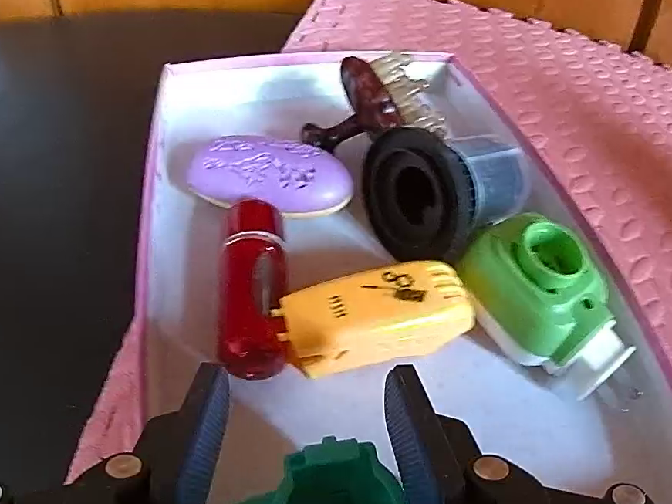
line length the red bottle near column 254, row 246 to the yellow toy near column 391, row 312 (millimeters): 57
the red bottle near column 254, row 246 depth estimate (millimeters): 177
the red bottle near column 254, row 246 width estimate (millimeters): 23
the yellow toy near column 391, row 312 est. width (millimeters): 32
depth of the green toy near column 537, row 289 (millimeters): 154
